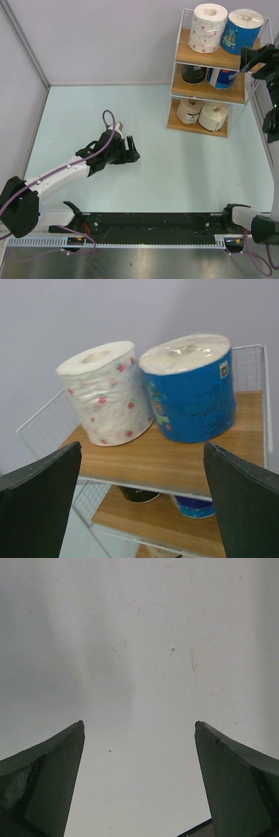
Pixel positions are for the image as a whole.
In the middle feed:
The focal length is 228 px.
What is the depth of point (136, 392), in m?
0.306
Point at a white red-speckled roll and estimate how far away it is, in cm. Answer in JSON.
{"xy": [109, 395], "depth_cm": 28.4}
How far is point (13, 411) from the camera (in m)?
0.754
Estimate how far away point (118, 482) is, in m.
0.272
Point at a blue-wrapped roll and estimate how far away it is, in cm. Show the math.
Location: (193, 389)
Edges: (151, 401), (231, 378)
Apparent span = sqrt((231 - 151)^2 + (401 - 378)^2) = 83 px
True span ≈ 9.6 cm
Distance from the camera = focal length * true span / apparent span = 228 * 9.6 / 83 = 26.4 cm
